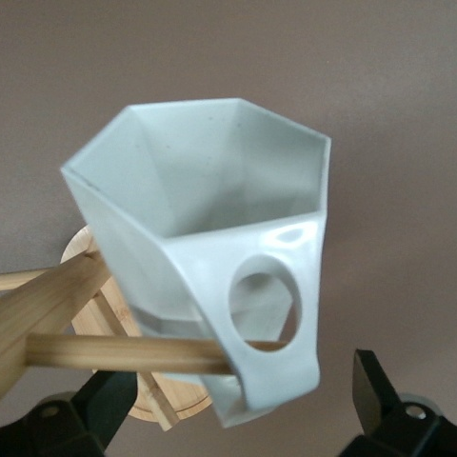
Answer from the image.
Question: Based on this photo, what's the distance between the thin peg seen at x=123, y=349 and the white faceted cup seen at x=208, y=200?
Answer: 99 millimeters

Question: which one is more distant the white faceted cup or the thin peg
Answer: The white faceted cup

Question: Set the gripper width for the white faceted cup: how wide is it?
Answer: 79 millimeters

